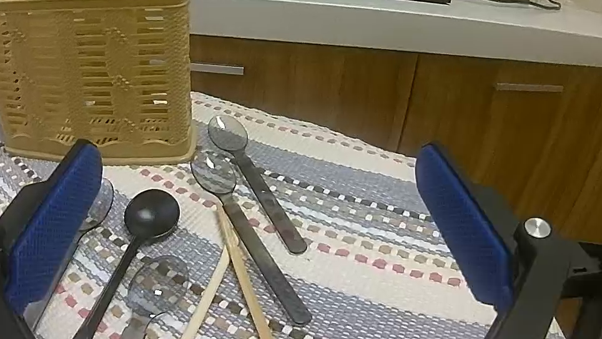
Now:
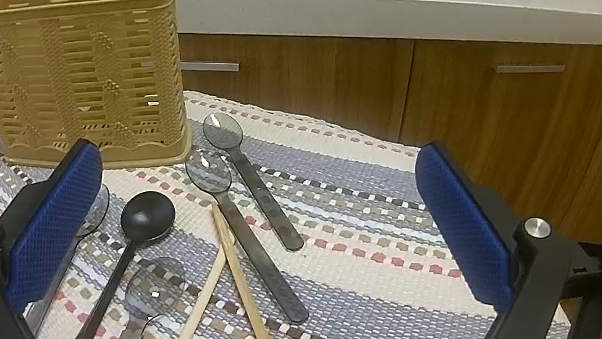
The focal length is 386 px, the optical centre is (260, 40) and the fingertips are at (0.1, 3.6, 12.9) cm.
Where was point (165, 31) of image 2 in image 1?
[179, 30]
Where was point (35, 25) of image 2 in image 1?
[48, 16]
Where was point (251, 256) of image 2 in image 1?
[255, 258]
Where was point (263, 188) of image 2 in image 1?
[267, 191]
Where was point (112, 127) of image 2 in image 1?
[119, 123]
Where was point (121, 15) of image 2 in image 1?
[136, 12]
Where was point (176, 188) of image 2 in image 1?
[180, 187]
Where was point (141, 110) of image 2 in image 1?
[148, 108]
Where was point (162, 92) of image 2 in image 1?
[172, 90]
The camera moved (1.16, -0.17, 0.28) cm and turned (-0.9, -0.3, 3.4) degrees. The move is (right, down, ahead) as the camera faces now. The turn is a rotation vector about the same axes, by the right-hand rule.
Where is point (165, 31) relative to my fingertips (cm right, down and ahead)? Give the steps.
Same point in image 1: (179, 30)
Lens distortion: too large to triangulate
Estimated depth ≈ 27.8 cm
Right of the camera ≈ -7.1 cm
Down from the camera ≈ -0.7 cm
Offset = (right, down, depth) − fingertips = (-7.1, -0.7, 27.8) − (0.1, 3.6, 12.9) = (-7.2, -4.3, 14.9) cm
Would the fingertips close on that exact spot? no
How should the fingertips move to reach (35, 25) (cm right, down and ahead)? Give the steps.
Same point in image 1: (48, 16)
Lens distortion: too large to triangulate
Estimated depth ≈ 25.5 cm
Right of the camera ≈ -17.0 cm
Down from the camera ≈ -1.2 cm
Offset = (right, down, depth) − fingertips = (-17.0, -1.2, 25.5) − (0.1, 3.6, 12.9) = (-17.1, -4.8, 12.6) cm
Would the fingertips close on that exact spot? no
